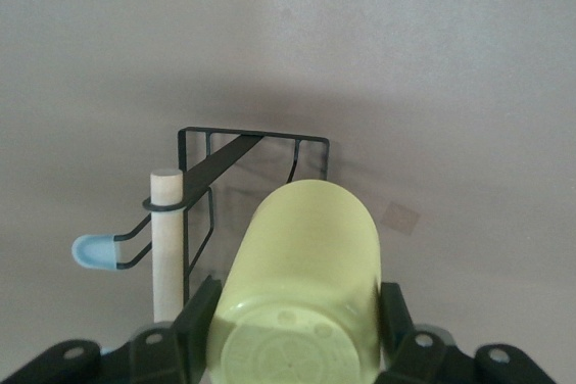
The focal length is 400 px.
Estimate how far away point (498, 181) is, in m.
0.342
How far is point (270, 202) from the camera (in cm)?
18.5
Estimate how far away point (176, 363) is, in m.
0.103
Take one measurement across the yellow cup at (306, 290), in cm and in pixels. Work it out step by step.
Real span: about 5.3 cm
Opposite edges: (224, 289), (378, 291)
Span in pixels = sqrt((378 - 224)^2 + (291 - 289)^2) = 154 px
